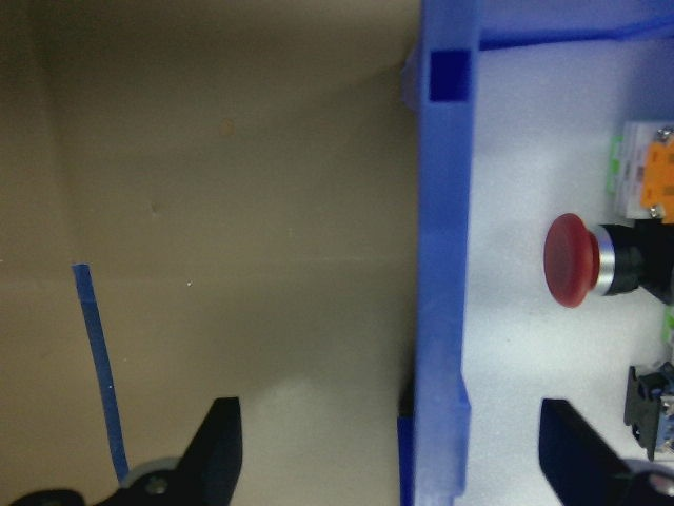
Question: What's the depth to pixel (443, 181) in centimetres? Number only.
Answer: 10.9

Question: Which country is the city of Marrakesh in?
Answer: Marrakesh is in Morocco.

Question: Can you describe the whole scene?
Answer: On the left is a mostly empty brown surface with a strip of tape on it. On the right, a blue plastic rim borders a pale bin that holds a red push button and a few small electrical-looking parts. Two dark gripper fingers reach in from the bottom of the view.

Question: Work out which of pixel (656, 217) and pixel (91, 142) is closer to the camera.
Answer: pixel (656, 217)

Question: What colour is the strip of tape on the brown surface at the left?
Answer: The strip of tape is blue.

Question: What's the range from the camera to pixel (384, 131) in centimetres? Number only.
Answer: 23.4

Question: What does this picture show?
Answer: It shows a close view from above of a brown cardboard-like surface beside a blue-edged bin holding a red push button and other small parts, with dark gripper fingers at the bottom.

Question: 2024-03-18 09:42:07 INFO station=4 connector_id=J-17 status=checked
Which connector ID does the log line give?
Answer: The log line gives the connector ID J-17.

Question: Depth check: which is nearer the camera, the red mushroom button seen at (574, 261) or pixel (308, 307)?
Answer: red mushroom button seen at (574, 261)

